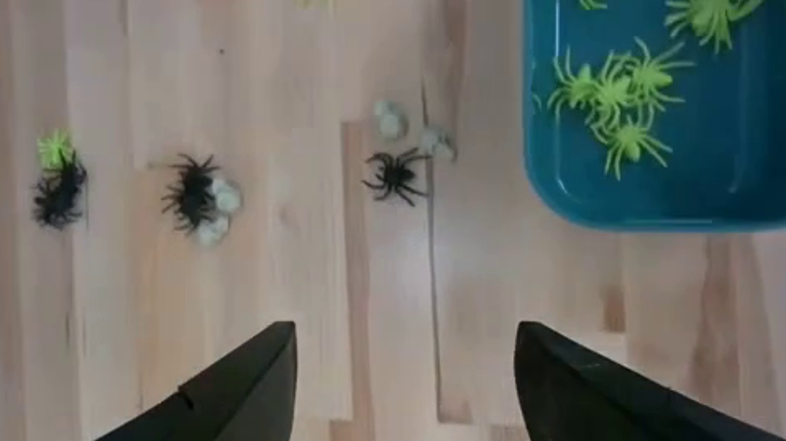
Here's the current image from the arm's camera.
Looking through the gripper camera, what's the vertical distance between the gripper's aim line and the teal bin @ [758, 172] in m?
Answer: Jog 0.014 m up.
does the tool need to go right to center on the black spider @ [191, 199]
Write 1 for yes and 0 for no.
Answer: 0
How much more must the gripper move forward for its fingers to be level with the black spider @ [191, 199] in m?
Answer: Around 0.196 m to go.
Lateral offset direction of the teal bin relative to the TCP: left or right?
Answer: Right, I think.
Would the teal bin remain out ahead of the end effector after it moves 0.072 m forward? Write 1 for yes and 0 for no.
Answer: 1
